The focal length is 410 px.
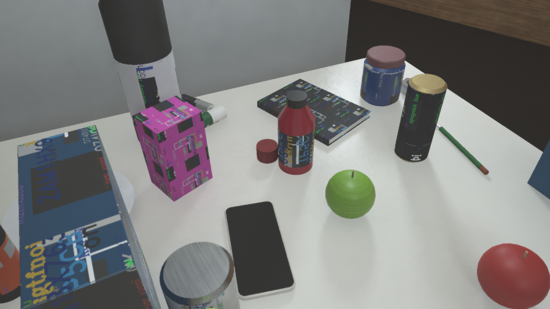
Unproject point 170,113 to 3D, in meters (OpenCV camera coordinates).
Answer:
(-0.140, -0.055, 0.546)

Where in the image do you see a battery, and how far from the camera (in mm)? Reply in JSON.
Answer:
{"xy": [197, 103], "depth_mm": 761}

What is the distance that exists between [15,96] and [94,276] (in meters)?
0.81

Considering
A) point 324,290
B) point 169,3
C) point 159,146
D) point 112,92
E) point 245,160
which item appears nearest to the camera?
point 324,290

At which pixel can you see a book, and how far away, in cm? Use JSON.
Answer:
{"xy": [324, 108], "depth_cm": 75.1}

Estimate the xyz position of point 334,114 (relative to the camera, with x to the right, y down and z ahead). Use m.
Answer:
(0.107, -0.072, 0.733)

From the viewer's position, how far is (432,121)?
593 millimetres

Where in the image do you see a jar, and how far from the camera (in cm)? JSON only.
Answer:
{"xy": [382, 75], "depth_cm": 72.8}

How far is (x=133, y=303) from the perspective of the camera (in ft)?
0.87

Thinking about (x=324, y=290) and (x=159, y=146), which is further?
(x=159, y=146)

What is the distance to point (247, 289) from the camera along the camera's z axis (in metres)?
0.47

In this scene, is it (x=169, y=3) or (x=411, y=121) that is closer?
(x=411, y=121)

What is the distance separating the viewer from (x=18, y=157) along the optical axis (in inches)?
12.91

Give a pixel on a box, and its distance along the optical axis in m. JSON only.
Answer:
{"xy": [174, 146], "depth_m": 0.543}

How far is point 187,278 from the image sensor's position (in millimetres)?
351

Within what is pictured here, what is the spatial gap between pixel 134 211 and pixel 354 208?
1.013ft

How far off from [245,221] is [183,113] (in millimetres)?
167

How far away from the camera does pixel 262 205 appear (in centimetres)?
57.2

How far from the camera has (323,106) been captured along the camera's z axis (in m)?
0.75

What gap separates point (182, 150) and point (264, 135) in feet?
0.62

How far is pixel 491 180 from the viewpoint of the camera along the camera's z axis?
61.2 cm
